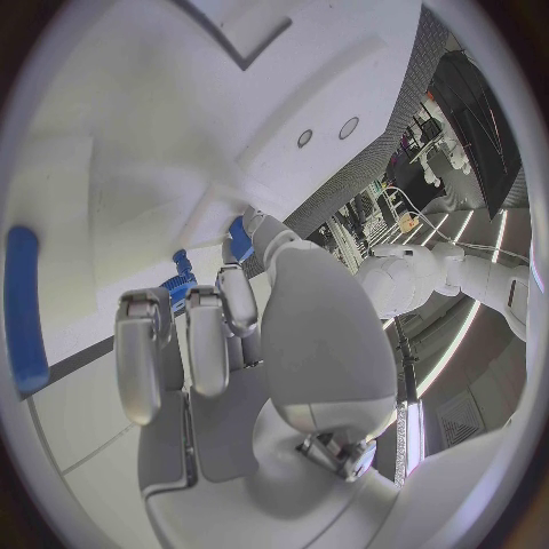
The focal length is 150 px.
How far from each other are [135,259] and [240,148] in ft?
0.31

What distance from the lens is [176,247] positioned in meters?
0.12

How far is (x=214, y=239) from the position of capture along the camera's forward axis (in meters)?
0.15

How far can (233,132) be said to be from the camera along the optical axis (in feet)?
0.21

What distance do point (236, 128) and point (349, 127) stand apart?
0.11 m

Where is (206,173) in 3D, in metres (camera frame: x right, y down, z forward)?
(-0.035, -0.046, 0.075)

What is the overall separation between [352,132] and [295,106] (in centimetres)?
8.6

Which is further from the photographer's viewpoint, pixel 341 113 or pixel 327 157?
pixel 327 157

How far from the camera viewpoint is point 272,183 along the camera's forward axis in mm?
125

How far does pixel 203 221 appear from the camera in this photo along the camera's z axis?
11.1 centimetres

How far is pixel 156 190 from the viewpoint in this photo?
0.06 m

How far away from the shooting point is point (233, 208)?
0.12 m

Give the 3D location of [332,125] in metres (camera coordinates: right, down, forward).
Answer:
(0.049, -0.092, 0.091)

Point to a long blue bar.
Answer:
(23, 302)

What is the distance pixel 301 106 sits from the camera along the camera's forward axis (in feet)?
0.22

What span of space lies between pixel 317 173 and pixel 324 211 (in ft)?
0.84

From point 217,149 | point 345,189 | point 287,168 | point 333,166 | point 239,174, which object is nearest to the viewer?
point 217,149

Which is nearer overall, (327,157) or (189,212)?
(189,212)
